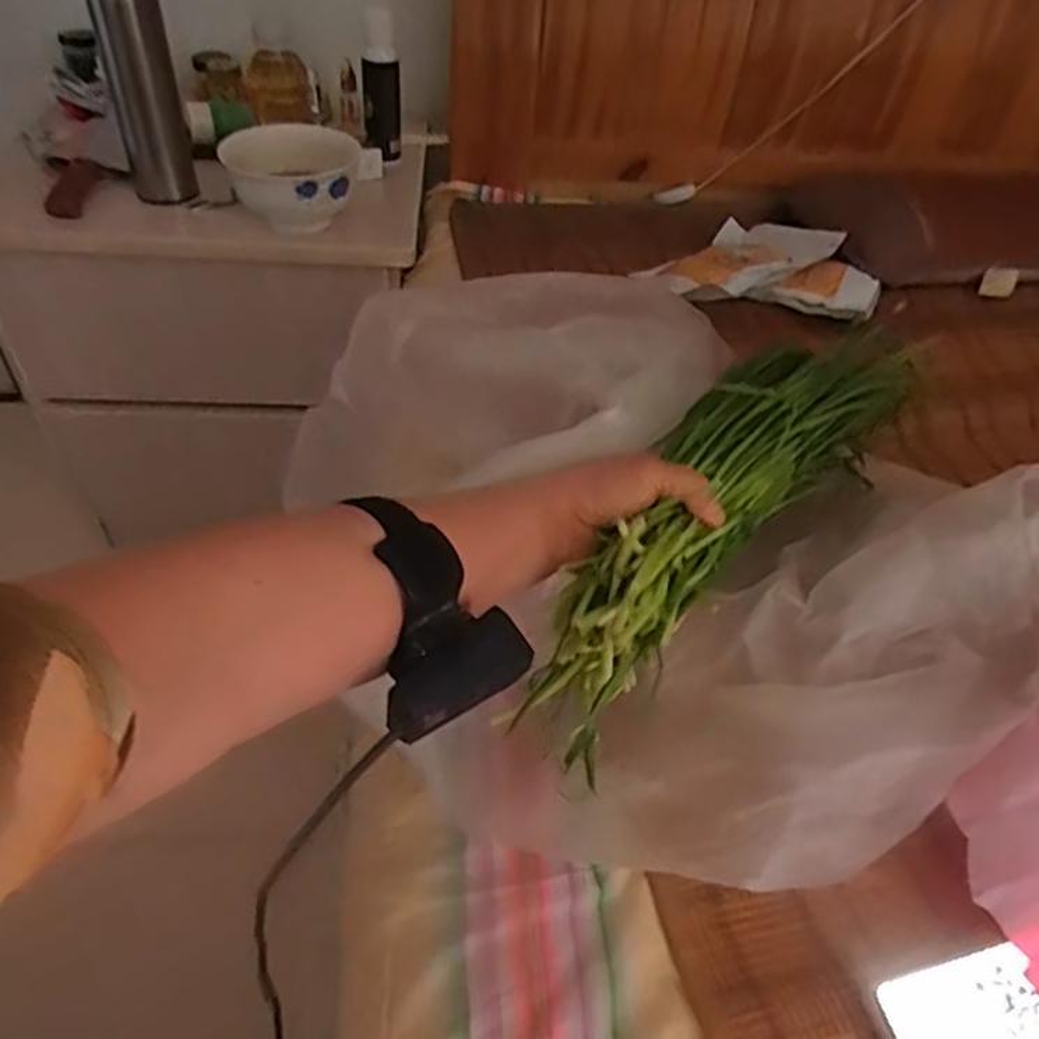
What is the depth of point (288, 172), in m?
0.700
